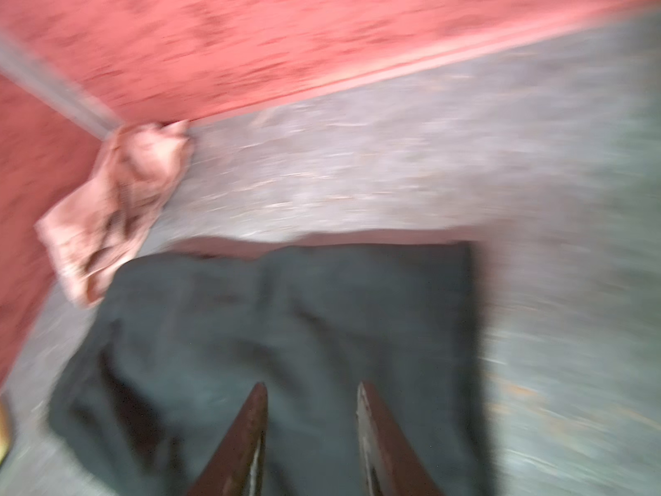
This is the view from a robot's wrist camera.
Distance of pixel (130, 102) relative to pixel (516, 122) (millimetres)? 687
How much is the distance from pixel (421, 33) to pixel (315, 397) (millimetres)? 374
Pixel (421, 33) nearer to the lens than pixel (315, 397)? no
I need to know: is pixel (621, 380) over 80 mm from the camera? yes
